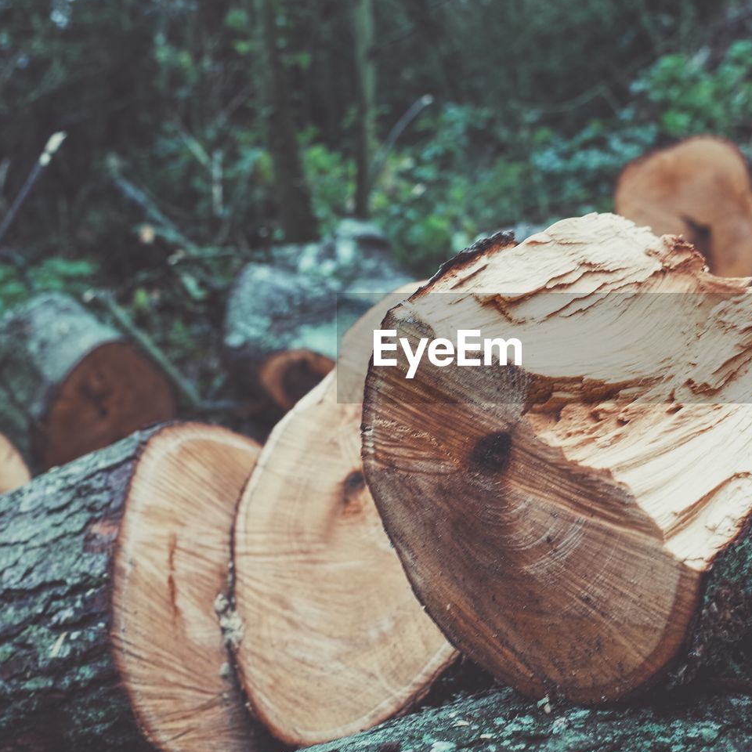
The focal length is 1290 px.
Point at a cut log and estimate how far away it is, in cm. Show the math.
Pixel: (326, 573)
Edges: (334, 737), (346, 336)
Size in the image = √((346 - 334)² + (737 - 336)²) = 401 px
Actual size ≈ 32.5 cm
Distance from the camera = focal length · actual size / size in the image = 1290 · 32.5 / 401 = 104.6 cm
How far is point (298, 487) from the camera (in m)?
1.09
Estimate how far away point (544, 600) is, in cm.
82.7
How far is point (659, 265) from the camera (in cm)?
94.0
